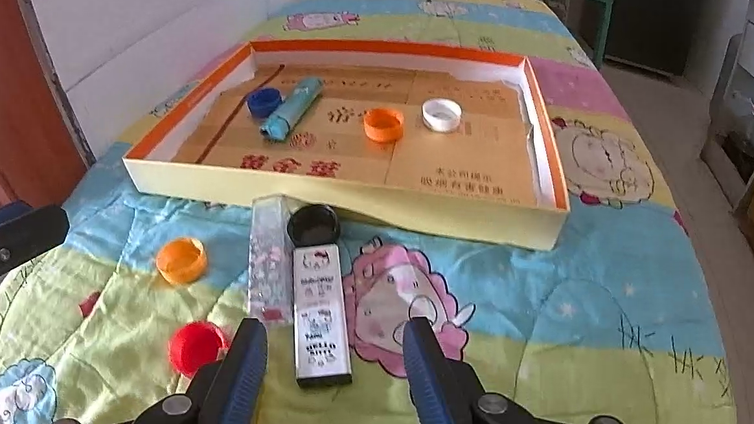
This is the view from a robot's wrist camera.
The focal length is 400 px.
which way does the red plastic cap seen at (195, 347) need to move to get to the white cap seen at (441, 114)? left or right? right
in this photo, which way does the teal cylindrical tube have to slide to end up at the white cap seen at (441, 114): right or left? right
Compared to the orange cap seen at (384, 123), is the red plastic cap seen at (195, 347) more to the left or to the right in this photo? left
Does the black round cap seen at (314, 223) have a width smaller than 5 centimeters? yes
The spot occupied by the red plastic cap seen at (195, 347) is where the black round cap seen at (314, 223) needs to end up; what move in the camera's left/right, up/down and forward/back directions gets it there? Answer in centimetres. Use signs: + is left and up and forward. [5.9, -6.4, -4.4]
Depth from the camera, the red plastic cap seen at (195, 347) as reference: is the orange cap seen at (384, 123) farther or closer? farther
